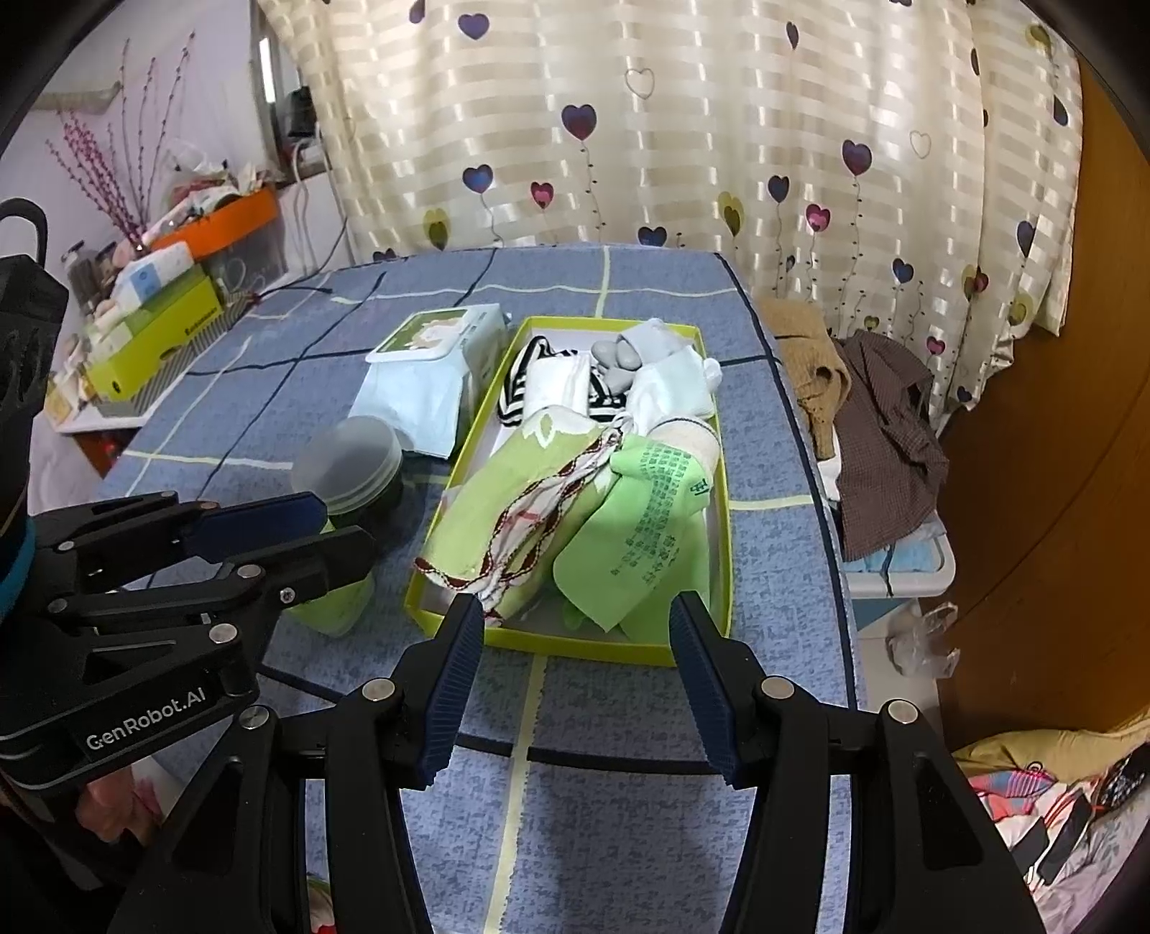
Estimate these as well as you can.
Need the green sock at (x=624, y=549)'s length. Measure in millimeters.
85 millimetres.
